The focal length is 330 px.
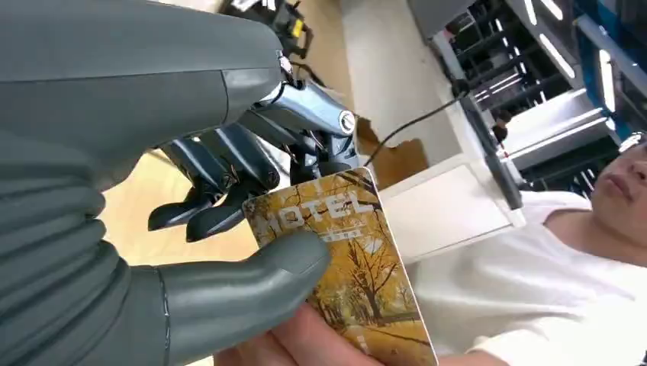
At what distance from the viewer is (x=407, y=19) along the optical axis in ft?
2.912

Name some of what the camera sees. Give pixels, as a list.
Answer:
- card [346, 267]
